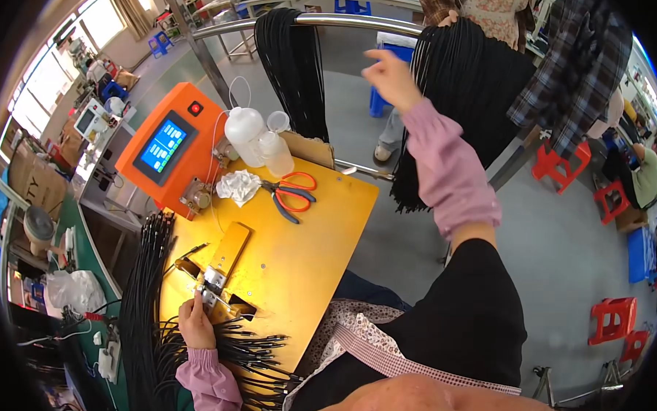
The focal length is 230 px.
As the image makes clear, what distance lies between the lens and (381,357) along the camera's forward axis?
0.651 feet

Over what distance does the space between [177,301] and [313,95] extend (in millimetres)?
760

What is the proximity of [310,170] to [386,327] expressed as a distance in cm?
34.1

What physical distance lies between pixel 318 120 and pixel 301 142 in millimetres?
436

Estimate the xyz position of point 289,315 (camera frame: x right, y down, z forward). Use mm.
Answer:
(-70, 191, 356)

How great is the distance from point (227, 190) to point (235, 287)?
0.208 metres

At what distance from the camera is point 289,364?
0.319m

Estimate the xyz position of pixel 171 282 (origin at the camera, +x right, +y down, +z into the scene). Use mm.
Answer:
(-363, 176, 404)

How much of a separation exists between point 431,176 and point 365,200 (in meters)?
0.164

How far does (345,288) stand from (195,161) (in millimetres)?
502

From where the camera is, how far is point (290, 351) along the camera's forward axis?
12.96 inches

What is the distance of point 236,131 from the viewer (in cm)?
38.3

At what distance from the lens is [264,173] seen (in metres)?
0.476

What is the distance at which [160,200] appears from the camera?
1.178ft

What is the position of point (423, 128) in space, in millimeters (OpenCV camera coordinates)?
(128, -104, 272)

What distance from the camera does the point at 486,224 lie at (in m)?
0.284

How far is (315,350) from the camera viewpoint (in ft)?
1.439

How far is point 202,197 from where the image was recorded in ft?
1.381
